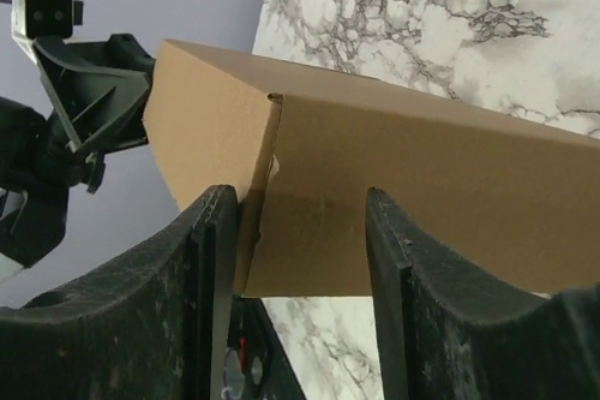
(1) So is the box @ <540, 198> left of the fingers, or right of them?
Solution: right
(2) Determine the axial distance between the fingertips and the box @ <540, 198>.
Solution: 2.0 centimeters
